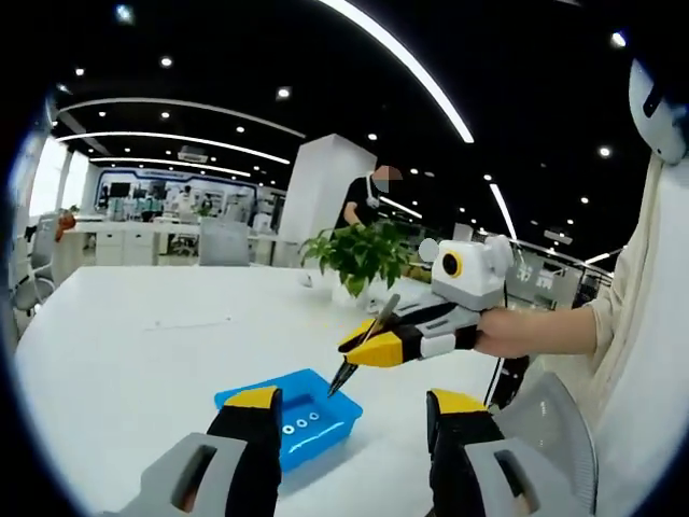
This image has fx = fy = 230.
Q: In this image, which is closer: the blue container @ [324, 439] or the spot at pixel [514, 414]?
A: The blue container @ [324, 439]
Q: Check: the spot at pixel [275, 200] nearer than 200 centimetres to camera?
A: No
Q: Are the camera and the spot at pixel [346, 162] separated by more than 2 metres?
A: Yes
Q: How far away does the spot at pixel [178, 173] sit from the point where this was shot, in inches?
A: Around 137.0 inches
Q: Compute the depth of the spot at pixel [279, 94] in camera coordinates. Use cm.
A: Around 213.5 centimetres
